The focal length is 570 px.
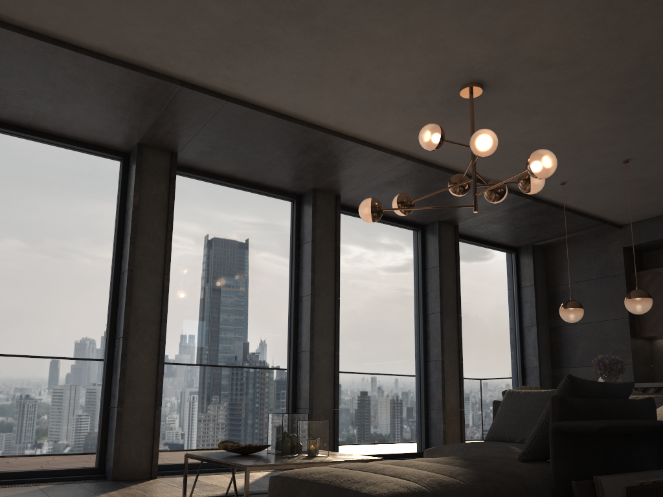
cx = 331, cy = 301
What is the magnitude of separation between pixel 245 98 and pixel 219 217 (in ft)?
5.41

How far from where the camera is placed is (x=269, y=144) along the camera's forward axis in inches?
208

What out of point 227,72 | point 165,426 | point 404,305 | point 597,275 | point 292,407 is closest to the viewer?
point 227,72

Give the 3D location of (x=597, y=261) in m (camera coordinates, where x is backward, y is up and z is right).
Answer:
(-7.90, 0.54, 3.67)

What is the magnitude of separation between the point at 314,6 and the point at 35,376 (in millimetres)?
3647

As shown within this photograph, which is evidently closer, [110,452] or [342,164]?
[110,452]

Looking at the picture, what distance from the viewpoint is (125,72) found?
13.7 feet

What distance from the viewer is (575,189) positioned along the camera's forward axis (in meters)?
6.42

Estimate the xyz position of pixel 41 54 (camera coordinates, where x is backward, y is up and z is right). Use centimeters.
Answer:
(-396, 171, -201)

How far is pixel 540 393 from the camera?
4235 mm

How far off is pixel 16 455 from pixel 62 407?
494 millimetres

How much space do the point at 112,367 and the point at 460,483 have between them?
383cm

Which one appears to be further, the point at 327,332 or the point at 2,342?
the point at 327,332

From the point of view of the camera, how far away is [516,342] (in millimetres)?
8377

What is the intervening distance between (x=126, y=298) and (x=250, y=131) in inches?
72.0

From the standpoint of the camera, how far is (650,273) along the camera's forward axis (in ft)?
24.3

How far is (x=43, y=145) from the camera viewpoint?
5100 millimetres

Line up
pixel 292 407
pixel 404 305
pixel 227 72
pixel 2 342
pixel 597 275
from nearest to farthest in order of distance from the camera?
pixel 227 72 < pixel 2 342 < pixel 292 407 < pixel 404 305 < pixel 597 275

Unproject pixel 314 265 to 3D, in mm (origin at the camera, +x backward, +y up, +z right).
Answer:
(-6196, 389, -186)

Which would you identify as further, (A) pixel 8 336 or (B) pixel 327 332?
(B) pixel 327 332

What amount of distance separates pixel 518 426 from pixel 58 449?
3.73 meters

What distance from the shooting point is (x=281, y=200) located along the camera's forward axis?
21.1 feet

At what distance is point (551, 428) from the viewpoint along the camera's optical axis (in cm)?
239
